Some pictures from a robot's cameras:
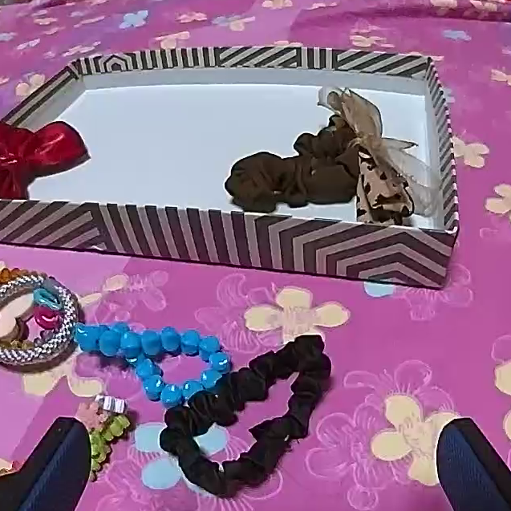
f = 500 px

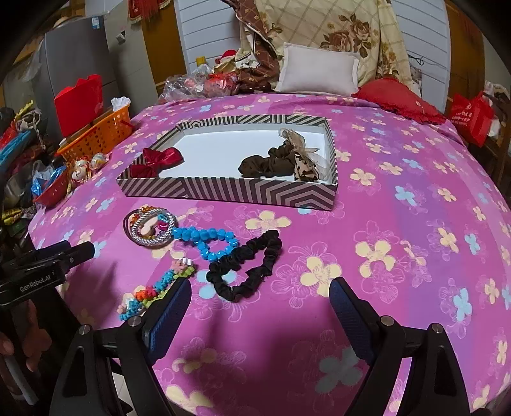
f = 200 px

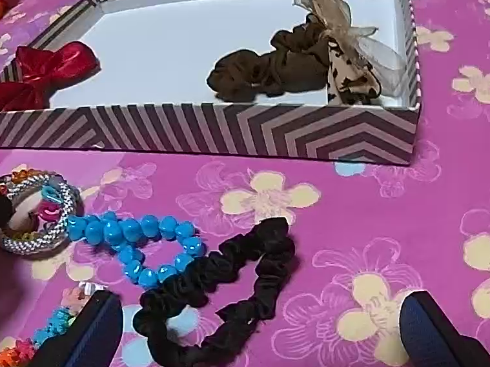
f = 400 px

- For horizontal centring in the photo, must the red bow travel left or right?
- right
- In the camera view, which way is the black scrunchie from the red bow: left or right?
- right
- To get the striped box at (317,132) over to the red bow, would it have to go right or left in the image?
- left
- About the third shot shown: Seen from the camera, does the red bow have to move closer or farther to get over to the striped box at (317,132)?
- closer
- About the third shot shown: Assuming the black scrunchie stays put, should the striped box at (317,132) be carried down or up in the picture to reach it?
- down
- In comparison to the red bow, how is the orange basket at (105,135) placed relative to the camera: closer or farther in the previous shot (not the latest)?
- farther
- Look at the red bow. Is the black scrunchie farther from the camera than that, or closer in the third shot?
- closer
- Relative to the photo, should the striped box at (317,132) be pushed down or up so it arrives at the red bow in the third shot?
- up
